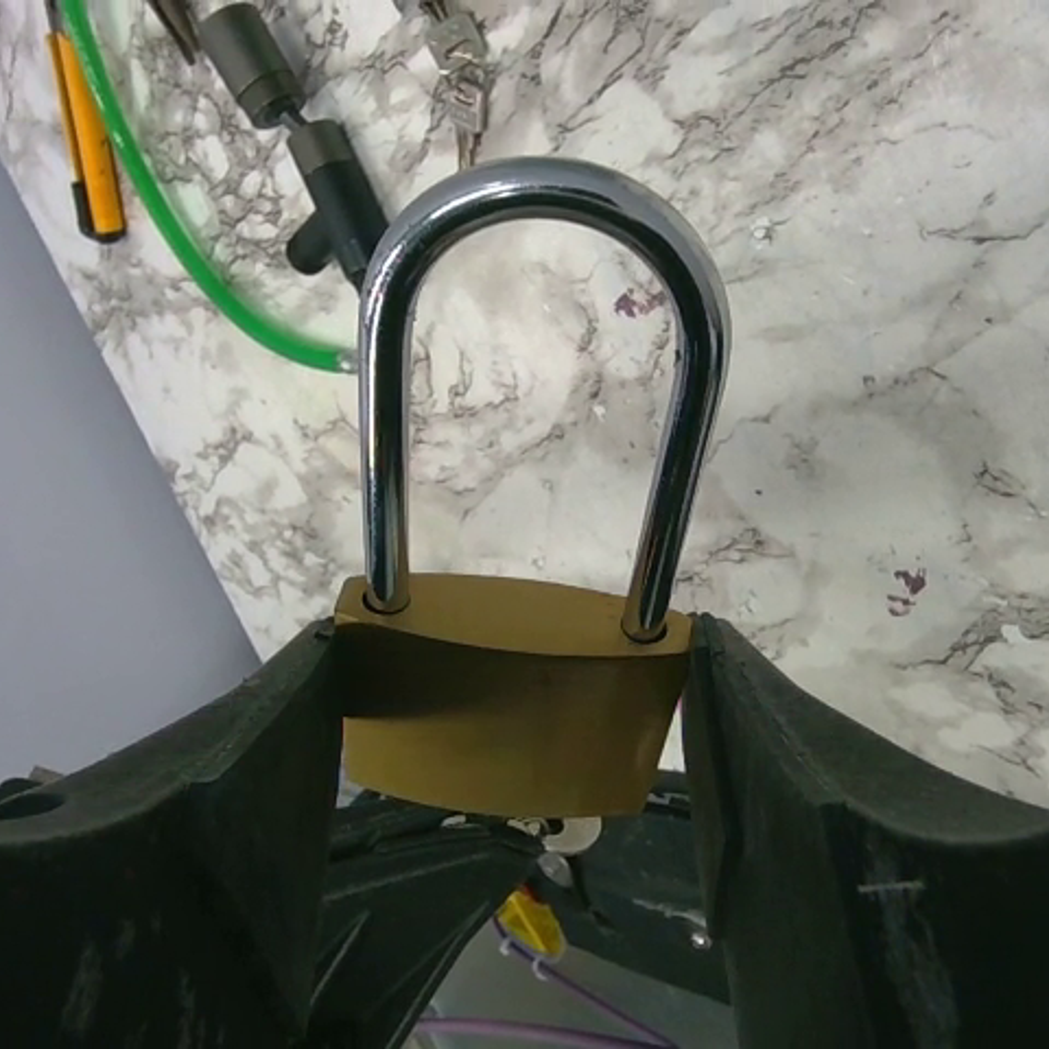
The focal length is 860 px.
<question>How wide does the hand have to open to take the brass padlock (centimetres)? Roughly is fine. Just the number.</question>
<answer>5</answer>
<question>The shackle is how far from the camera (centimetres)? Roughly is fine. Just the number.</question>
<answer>10</answer>
